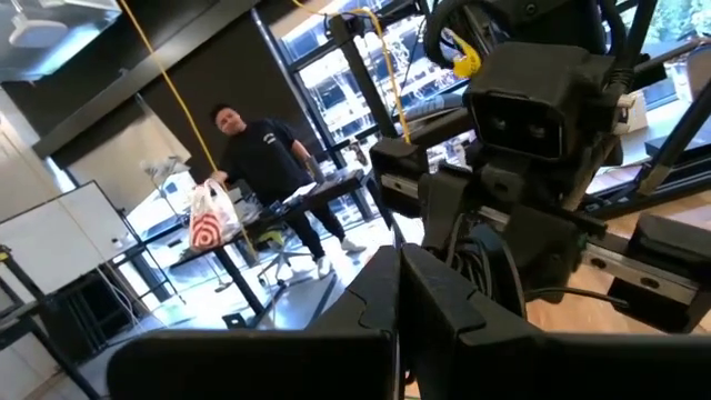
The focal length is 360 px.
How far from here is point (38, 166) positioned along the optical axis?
3628mm

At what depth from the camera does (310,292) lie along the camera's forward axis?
9.776 feet

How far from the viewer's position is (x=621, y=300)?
7.00 inches

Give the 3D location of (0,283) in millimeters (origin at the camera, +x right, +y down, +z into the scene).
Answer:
(-2517, 565, 2507)

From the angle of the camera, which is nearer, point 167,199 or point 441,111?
point 441,111

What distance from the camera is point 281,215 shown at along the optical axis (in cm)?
216.9

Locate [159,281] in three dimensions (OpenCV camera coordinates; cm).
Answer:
(-223.5, 87.7, 400.6)

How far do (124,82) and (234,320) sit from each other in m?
2.451

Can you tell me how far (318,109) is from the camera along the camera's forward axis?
3.429 metres

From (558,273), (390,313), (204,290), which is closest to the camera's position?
(390,313)

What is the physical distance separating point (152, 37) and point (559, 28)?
388.7 cm

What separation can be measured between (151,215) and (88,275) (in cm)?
80.4

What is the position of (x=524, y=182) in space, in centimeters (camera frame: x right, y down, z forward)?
(8.7, -1.1, 18.7)

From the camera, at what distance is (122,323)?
378.2cm

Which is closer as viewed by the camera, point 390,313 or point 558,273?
point 390,313

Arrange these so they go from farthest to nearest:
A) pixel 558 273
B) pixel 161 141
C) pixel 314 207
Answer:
pixel 161 141
pixel 314 207
pixel 558 273

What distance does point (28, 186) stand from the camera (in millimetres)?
3554

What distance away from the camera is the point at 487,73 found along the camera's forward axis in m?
0.173

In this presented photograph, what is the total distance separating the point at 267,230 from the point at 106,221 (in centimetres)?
234.1

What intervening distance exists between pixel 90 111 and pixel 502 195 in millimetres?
4358

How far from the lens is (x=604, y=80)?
15.5 centimetres

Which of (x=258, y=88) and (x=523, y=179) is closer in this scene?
(x=523, y=179)

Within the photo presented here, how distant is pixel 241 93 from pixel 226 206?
55.50 inches
